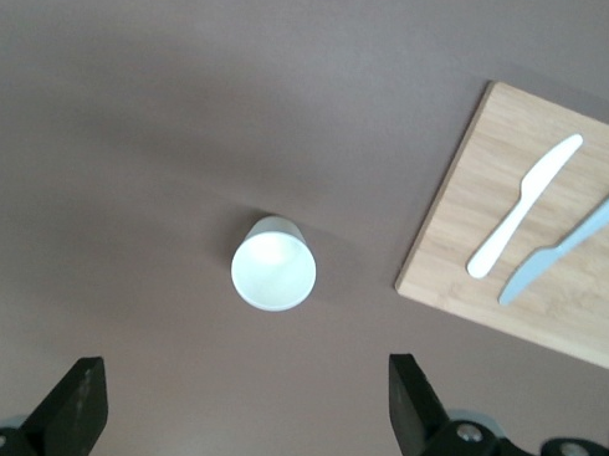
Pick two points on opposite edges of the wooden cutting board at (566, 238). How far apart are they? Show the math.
Actual span ≈ 24.0 cm
Opposite edges: (530, 340), (607, 126)
Apparent span = √((607 - 530)² + (340 - 126)²) = 227 px
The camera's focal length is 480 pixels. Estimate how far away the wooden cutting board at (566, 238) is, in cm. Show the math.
Distance from the camera = focal length × actual span / apparent span = 480 × 24.0 / 227 = 50.7 cm
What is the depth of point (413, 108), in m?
0.481
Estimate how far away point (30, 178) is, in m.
0.500
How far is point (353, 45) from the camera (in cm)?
46.6
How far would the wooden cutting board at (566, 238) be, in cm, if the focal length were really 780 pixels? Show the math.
Distance from the camera = focal length × actual span / apparent span = 780 × 24.0 / 227 = 82.5 cm
